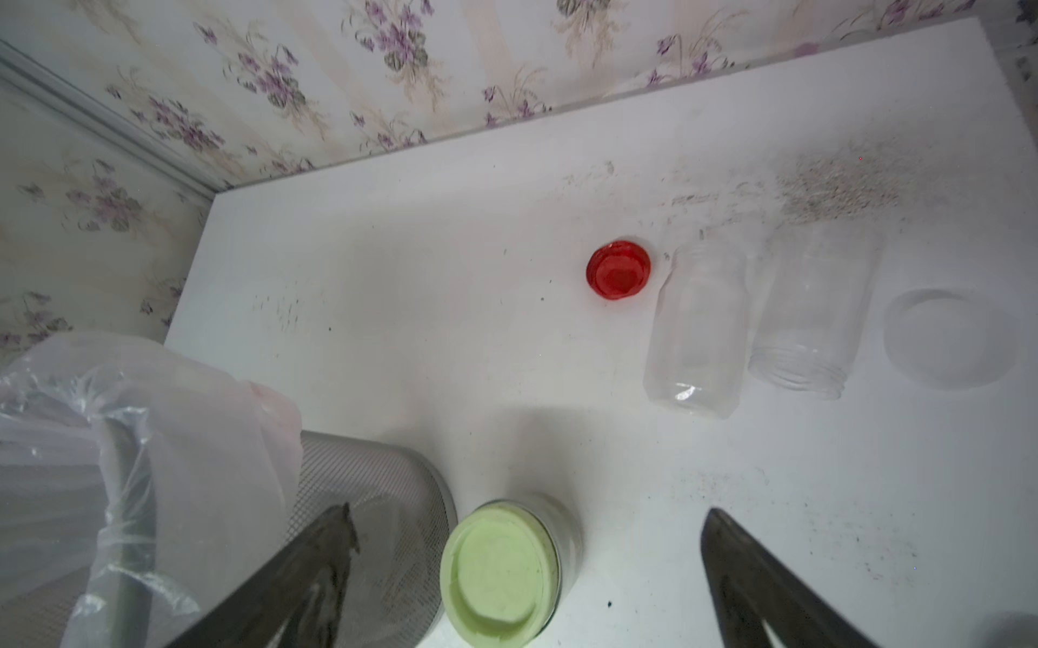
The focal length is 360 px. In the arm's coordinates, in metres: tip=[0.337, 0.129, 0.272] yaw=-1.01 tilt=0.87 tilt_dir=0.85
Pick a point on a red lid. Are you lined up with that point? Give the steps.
Red lid: at (618, 266)
Going straight down, the gripper lands at: (618, 488)
Offset right in the image ≈ 0.017 m
Offset up in the image ≈ 0.204 m
Image right, in the arm's axes = (cos(yaw), sin(yaw)) = (cos(-1.01), sin(-1.01)) = (0.532, -0.847)
Image up, in the arm's axes = (-sin(yaw), cos(yaw)) = (0.847, 0.532)
Move = offset right × image right + offset up × image up = 0.017 × (0.532, -0.847) + 0.204 × (0.847, 0.532) = (0.182, 0.094) m
Target = tip + move = (0.337, 0.129) + (0.182, 0.094) = (0.519, 0.223) m
Distance to move = √(0.182² + 0.094²) = 0.205 m
Lined up (within 0.02 m)? 0.205 ≥ 0.02, so no
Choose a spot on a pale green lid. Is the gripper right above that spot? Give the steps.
Pale green lid: at (499, 565)
Going straight down, the gripper lands at: (618, 488)
Offset right in the image ≈ -0.073 m
Offset up in the image ≈ -0.043 m
Image right, in the arm's axes = (cos(yaw), sin(yaw)) = (cos(-1.01), sin(-1.01)) = (0.532, -0.847)
Image up, in the arm's axes = (-sin(yaw), cos(yaw)) = (0.847, 0.532)
Move = offset right × image right + offset up × image up = -0.073 × (0.532, -0.847) + (-0.043) × (0.847, 0.532) = (-0.075, 0.039) m
Target = tip + move = (0.337, 0.129) + (-0.075, 0.039) = (0.262, 0.168) m
Distance to move = √((-0.075)² + 0.039²) = 0.085 m
Lined up (within 0.02 m)? 0.085 ≥ 0.02, so no
